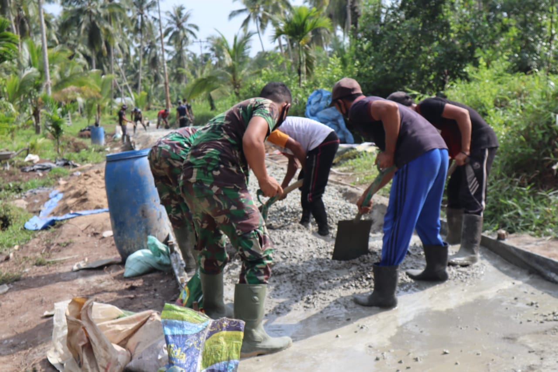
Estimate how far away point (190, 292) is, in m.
3.12
